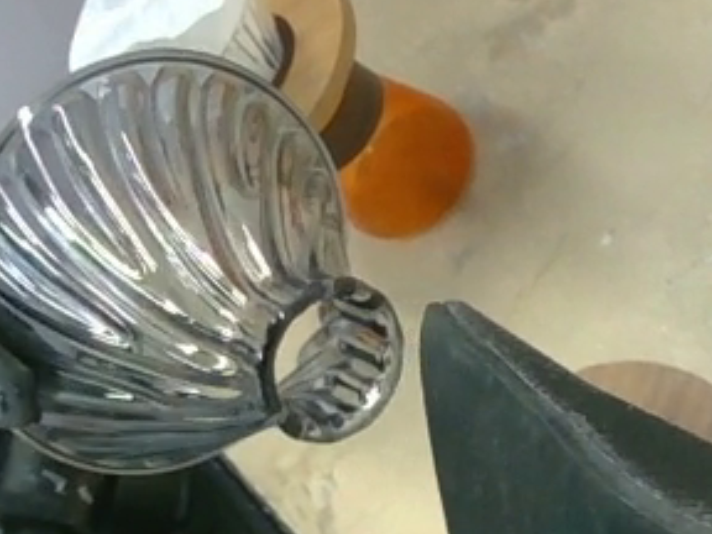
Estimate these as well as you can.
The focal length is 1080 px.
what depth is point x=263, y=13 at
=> about 50.3 centimetres
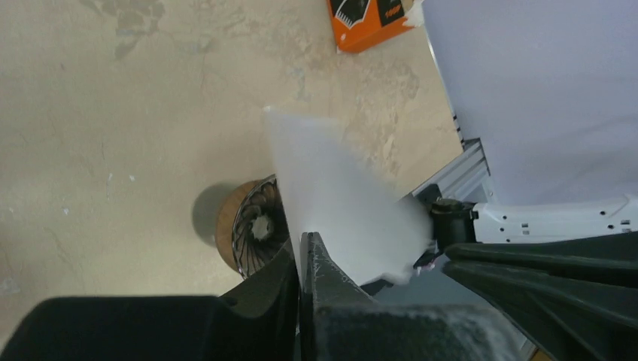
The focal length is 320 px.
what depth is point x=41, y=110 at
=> about 33.7 centimetres
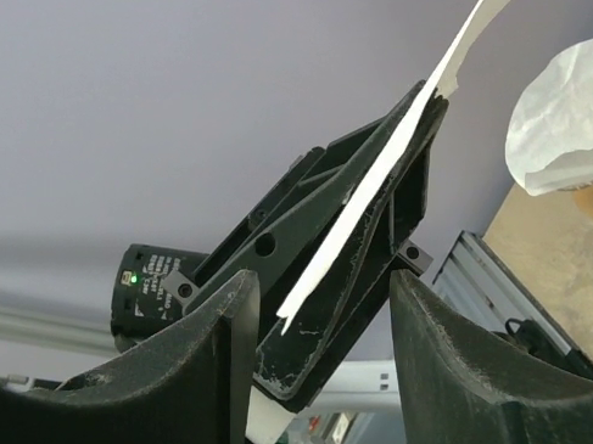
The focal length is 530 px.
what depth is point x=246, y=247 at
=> about 20.7 centimetres
